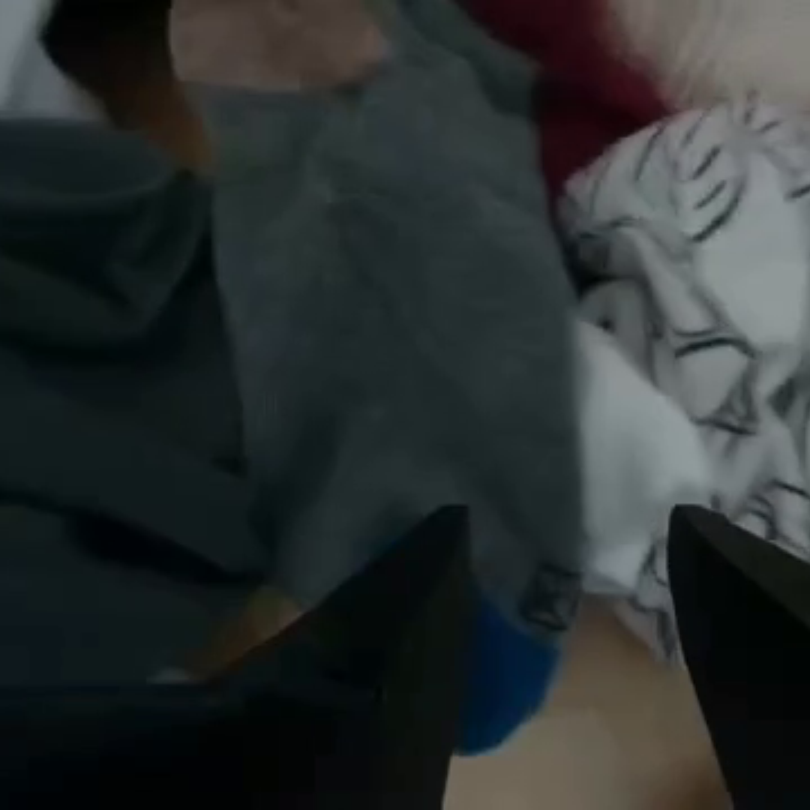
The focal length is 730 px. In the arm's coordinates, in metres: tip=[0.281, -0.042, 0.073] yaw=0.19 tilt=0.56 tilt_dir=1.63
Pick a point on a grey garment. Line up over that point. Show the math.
Grey garment: pixel (383, 338)
Going straight down, the gripper lands at: (544, 537)
Error right in the picture ≈ -0.032 m
Error up in the picture ≈ 0.040 m
Picture right, in the arm's axes = (cos(yaw), sin(yaw)) = (cos(0.19), sin(0.19)) = (0.982, 0.189)
Picture up, in the arm's axes = (-sin(yaw), cos(yaw)) = (-0.189, 0.982)
Move = error right × picture right + error up × picture up = -0.032 × (0.982, 0.189) + 0.040 × (-0.189, 0.982) = (-0.039, 0.033) m
New position = tip + move = (0.281, -0.042) + (-0.039, 0.033) = (0.242, -0.009) m
Distance to move = √((-0.039)² + 0.033²) = 0.051 m
Lined up before moving (within 0.02 m)? 0.051 ≥ 0.02, so no
